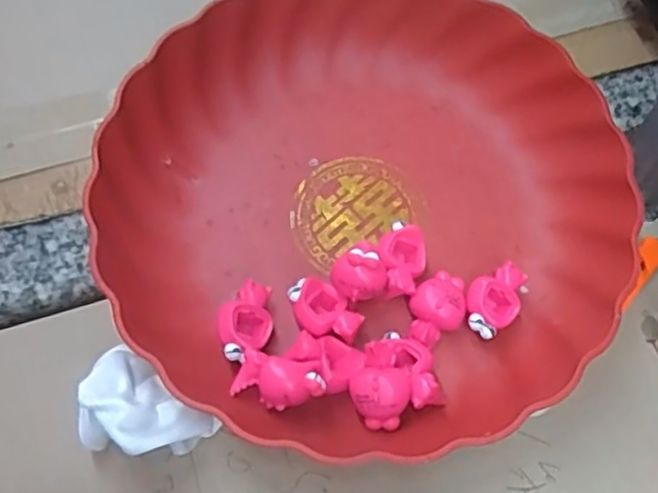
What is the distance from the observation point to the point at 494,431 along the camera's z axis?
271 mm

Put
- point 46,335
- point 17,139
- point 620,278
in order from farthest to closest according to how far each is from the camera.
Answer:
point 17,139
point 46,335
point 620,278

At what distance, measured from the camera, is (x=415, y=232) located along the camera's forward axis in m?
0.334

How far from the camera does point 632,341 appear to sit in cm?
33.5

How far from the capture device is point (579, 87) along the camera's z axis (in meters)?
0.341

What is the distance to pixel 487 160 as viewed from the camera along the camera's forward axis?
14.80 inches

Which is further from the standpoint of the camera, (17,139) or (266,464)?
(17,139)

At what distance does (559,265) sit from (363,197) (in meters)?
0.106

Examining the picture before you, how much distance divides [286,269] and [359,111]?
0.103m

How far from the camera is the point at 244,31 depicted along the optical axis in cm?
36.4

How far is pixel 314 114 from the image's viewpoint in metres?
0.383

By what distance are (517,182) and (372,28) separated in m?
0.119

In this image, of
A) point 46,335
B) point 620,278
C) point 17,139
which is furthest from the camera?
point 17,139

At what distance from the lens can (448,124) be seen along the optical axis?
38.3 cm

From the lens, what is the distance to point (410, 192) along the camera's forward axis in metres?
0.364

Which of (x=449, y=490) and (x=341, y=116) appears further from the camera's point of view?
(x=341, y=116)

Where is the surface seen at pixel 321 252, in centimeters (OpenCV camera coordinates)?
(-0.3, 0.3, 35.0)

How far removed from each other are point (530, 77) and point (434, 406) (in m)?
0.182

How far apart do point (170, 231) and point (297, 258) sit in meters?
0.065

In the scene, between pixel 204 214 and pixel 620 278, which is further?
pixel 204 214

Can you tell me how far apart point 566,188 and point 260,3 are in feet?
0.621

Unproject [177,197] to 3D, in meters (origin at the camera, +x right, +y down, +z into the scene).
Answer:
(-0.077, -0.025, 0.355)

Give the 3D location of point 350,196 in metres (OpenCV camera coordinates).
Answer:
(0.012, -0.027, 0.362)
